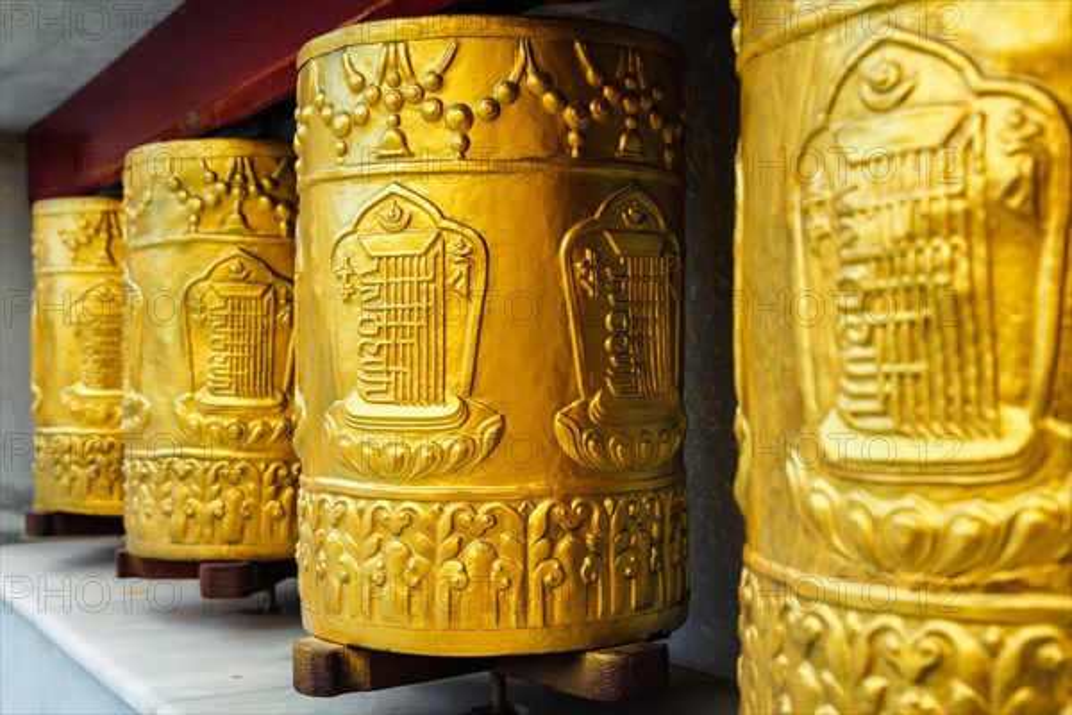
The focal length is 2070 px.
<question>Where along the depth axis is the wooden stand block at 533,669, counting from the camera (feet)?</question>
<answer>5.1 feet</answer>
